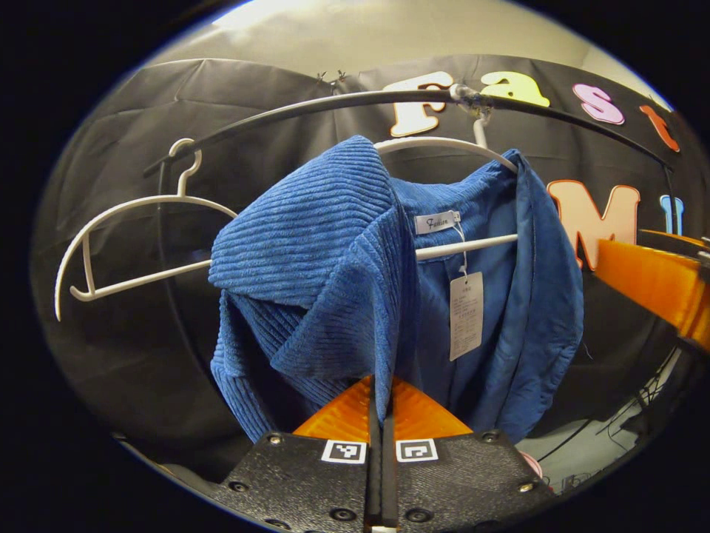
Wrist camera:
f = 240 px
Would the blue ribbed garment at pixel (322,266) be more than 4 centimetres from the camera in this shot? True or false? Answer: true
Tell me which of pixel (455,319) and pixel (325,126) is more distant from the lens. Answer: pixel (325,126)
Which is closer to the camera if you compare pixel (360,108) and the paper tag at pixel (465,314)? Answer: the paper tag at pixel (465,314)
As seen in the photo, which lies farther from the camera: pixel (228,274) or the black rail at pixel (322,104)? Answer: the black rail at pixel (322,104)
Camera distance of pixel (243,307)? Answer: around 9.0 centimetres
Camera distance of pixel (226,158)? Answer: around 51.7 centimetres
